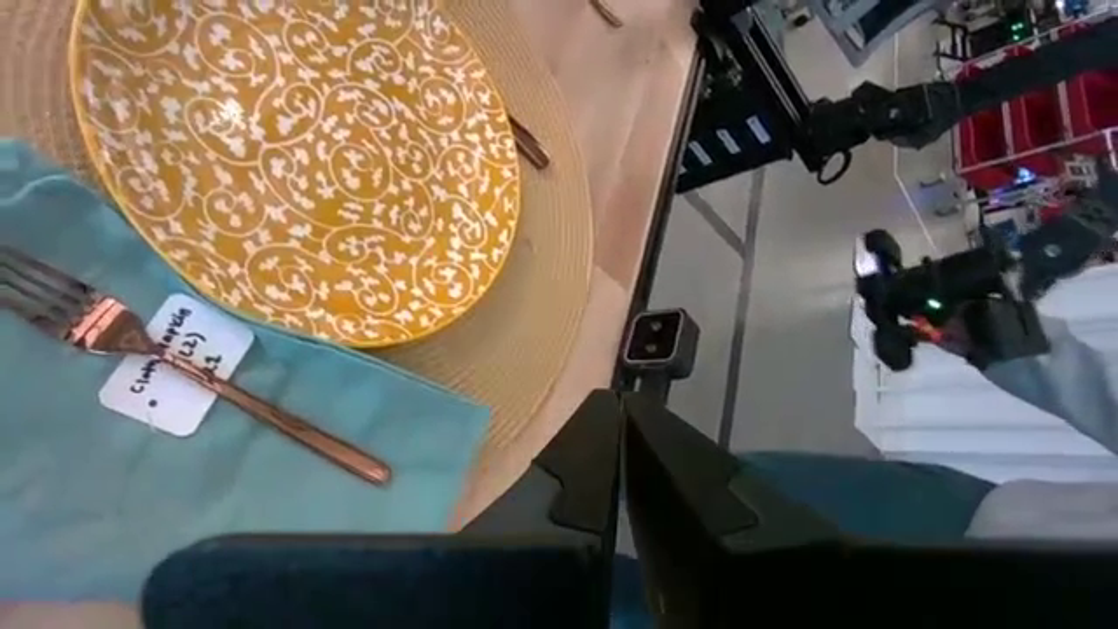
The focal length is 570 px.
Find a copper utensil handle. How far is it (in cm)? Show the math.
Pixel: (336, 451)
Edge pixels: (164, 356), (391, 480)
Apparent size = √((391 − 164)² + (480 − 356)²) = 259 px
Physical size ≈ 11.7 cm
Distance from the camera = focal length × physical size / apparent size = 570 × 11.7 / 259 = 25.7 cm
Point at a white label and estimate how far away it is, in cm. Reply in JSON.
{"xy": [149, 393], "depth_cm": 21.8}
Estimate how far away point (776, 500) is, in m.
0.06
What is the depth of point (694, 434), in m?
0.08
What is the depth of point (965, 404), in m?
2.76
